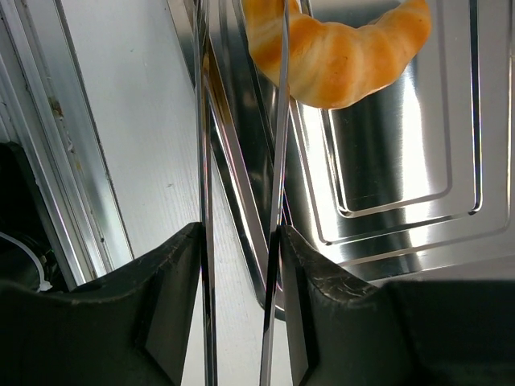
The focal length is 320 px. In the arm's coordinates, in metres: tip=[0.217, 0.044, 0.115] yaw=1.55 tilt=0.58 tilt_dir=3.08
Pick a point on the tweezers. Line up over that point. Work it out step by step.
Tweezers: at (278, 162)
Where the gripper would land: (242, 177)
Error right in the image ≈ 0.028 m
Error up in the image ≈ 0.013 m
Image right, in the arm's axes = (cos(yaw), sin(yaw)) = (cos(1.55), sin(1.55)) = (0.021, 1.000)
Image up, in the arm's axes = (-sin(yaw), cos(yaw)) = (-1.000, 0.021)
Move = error right × image right + error up × image up = 0.028 × (0.021, 1.000) + 0.013 × (-1.000, 0.021) = (-0.012, 0.028) m
Target = tip + move = (0.217, 0.044) + (-0.012, 0.028) = (0.205, 0.072) m
Length of the move = √((-0.012)² + 0.028²) = 0.030 m
Already lined up (within 0.02 m)? 0.030 ≥ 0.02, so no
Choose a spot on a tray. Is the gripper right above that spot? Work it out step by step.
Tray: at (418, 162)
Where the gripper would land: (242, 177)
Error right in the image ≈ 0.136 m
Error up in the image ≈ 0.013 m
Image right, in the arm's axes = (cos(yaw), sin(yaw)) = (cos(1.55), sin(1.55)) = (0.021, 1.000)
Image up, in the arm's axes = (-sin(yaw), cos(yaw)) = (-1.000, 0.021)
Move = error right × image right + error up × image up = 0.136 × (0.021, 1.000) + 0.013 × (-1.000, 0.021) = (-0.010, 0.136) m
Target = tip + move = (0.217, 0.044) + (-0.010, 0.136) = (0.207, 0.180) m
Length of the move = √((-0.010)² + 0.136²) = 0.136 m
Lined up (within 0.02 m)? 0.136 ≥ 0.02, so no
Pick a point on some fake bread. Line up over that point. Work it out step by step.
Fake bread: at (338, 56)
Where the gripper would land: (242, 177)
Error right in the image ≈ 0.056 m
Error up in the image ≈ 0.083 m
Image right, in the arm's axes = (cos(yaw), sin(yaw)) = (cos(1.55), sin(1.55)) = (0.021, 1.000)
Image up, in the arm's axes = (-sin(yaw), cos(yaw)) = (-1.000, 0.021)
Move = error right × image right + error up × image up = 0.056 × (0.021, 1.000) + 0.083 × (-1.000, 0.021) = (-0.082, 0.058) m
Target = tip + move = (0.217, 0.044) + (-0.082, 0.058) = (0.135, 0.102) m
Length of the move = √((-0.082)² + 0.058²) = 0.100 m
Already lined up (within 0.02 m)? 0.100 ≥ 0.02, so no
